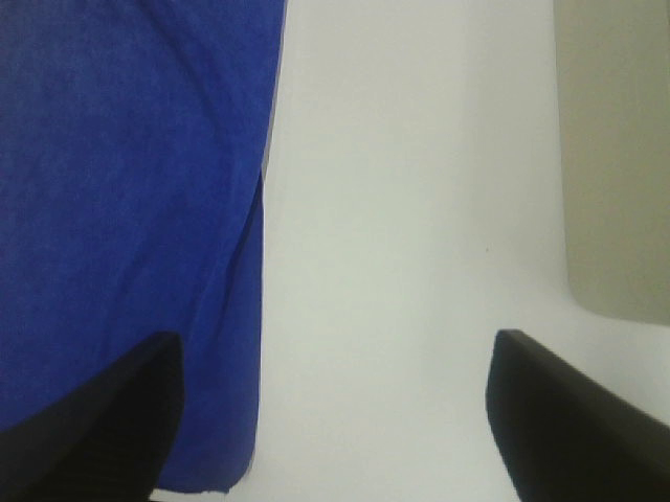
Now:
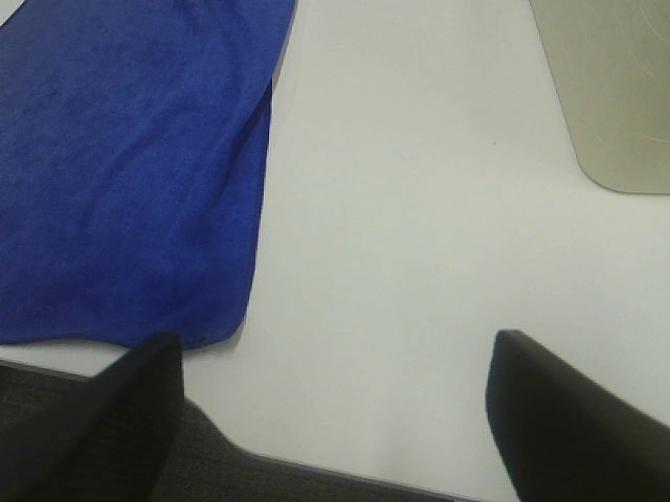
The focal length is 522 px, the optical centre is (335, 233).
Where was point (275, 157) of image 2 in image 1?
[271, 269]
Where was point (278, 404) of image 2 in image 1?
out of view
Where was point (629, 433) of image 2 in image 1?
on the gripper
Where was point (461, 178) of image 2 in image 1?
[449, 290]
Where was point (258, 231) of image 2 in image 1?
[257, 355]
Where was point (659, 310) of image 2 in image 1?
hidden
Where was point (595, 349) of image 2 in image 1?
hidden
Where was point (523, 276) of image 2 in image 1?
hidden
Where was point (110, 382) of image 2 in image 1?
on the gripper
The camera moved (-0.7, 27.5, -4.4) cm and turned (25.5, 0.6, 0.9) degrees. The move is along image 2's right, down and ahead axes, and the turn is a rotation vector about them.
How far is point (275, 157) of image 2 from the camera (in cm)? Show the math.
Match in image 1: (271, 269)
Lens distortion: small
With the camera's turn undone = (271, 269) rotated by (-25.5, -0.6, -0.9) degrees = (258, 529)
Disparity in y = 529 - 157 = 372 px
Pixels from centre = 529 - 233 = 296 px
Depth = (focal length * move down - pixels from centre * move ahead) / disparity = (522 * 27.5 - 296 * (-4.4)) / 372 = (14355 - (-1302.4)) / 372 = 15657.4 / 372 = 42.1 cm
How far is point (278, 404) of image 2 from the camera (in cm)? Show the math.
Match in image 1: out of view, so can't triangulate
Depth: about 32.2 cm
